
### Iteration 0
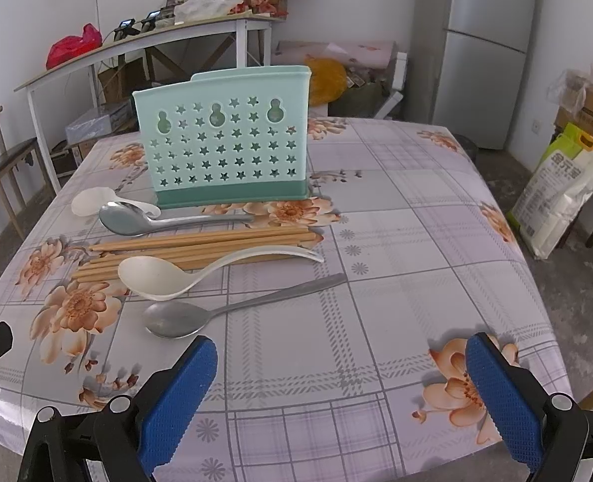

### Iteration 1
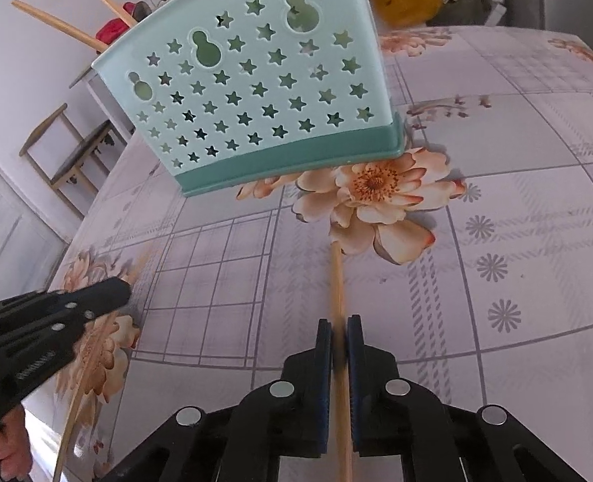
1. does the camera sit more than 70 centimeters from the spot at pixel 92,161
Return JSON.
{"answer": true}
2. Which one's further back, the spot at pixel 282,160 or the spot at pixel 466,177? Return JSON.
{"answer": "spot at pixel 282,160"}
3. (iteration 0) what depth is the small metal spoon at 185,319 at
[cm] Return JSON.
{"answer_cm": 23.9}
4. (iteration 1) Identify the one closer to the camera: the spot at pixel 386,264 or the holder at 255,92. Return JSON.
{"answer": "spot at pixel 386,264"}
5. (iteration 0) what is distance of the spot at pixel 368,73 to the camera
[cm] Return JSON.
{"answer_cm": 181.1}
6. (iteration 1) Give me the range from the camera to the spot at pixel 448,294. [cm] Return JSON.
{"answer_cm": 12.3}
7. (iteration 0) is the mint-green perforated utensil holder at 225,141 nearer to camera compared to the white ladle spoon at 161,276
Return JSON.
{"answer": false}
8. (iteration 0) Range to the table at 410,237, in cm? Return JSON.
{"answer_cm": 31.3}
